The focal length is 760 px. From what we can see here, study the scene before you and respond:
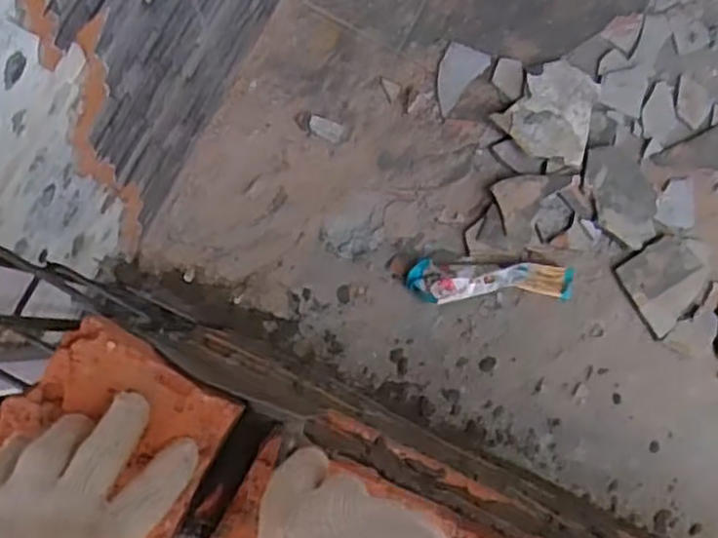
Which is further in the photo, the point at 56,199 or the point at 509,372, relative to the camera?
the point at 509,372

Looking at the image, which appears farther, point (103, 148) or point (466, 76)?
point (466, 76)

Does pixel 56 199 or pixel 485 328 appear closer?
pixel 56 199

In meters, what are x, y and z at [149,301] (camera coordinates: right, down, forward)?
(-0.262, 0.041, 0.970)

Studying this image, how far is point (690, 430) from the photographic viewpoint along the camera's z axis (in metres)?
1.07

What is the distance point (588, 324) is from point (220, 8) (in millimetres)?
652

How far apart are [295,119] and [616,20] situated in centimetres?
49.5

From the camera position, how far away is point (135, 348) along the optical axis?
44.6 cm

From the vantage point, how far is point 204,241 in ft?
3.48

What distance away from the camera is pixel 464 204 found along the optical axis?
1092 mm

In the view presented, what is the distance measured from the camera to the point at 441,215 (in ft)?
3.57

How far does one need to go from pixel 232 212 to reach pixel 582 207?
0.50 meters

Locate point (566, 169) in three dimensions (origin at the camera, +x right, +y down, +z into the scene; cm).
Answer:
(29.6, -14.3, 107.4)

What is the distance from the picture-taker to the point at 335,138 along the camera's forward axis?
3.549 ft

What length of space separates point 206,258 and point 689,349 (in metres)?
0.70

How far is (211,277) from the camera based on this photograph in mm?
1062

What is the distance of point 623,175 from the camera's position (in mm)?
1088

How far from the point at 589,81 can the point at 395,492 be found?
2.709ft

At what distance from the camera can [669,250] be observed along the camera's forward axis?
1080 millimetres

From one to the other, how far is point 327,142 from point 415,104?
13.7 centimetres

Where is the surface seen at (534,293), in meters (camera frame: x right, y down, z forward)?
(0.248, 0.035, 1.066)
